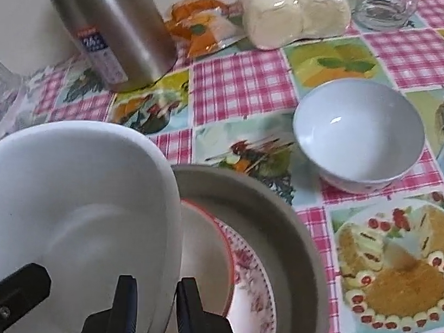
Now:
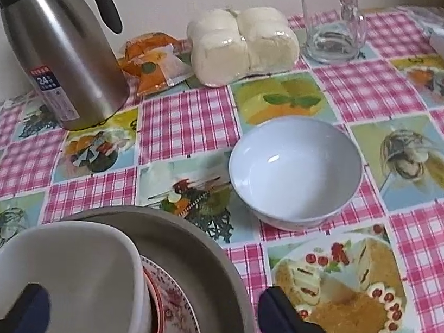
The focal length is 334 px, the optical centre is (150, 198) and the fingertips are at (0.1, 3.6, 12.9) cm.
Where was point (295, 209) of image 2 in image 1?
[360, 171]
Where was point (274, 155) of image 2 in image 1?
[336, 116]
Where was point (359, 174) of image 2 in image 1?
[421, 138]
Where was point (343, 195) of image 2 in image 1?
[406, 159]
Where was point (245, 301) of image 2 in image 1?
[318, 263]
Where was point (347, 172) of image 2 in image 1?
[408, 136]
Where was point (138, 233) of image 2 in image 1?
[201, 193]
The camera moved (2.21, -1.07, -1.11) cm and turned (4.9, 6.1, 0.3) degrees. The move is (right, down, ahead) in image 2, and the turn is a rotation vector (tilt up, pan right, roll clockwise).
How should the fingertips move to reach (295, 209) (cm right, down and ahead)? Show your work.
In image 1: (360, 171)
Lens distortion: too large to triangulate
Depth ~ 27.5 cm
Right of the camera ~ 12.8 cm
Down from the camera ~ 1.0 cm
Offset = (right, down, depth) - fingertips = (12.8, 1.0, 27.5) - (0.1, 3.6, 12.9) = (12.7, -2.6, 14.6) cm
Would the fingertips close on that exact spot? no
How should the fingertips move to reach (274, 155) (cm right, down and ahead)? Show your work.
In image 1: (336, 116)
Lens distortion: too large to triangulate
Depth ~ 29.4 cm
Right of the camera ~ 11.5 cm
Down from the camera ~ -4.0 cm
Offset = (right, down, depth) - fingertips = (11.5, -4.0, 29.4) - (0.1, 3.6, 12.9) = (11.4, -7.6, 16.5) cm
Would the fingertips close on that exact spot? no
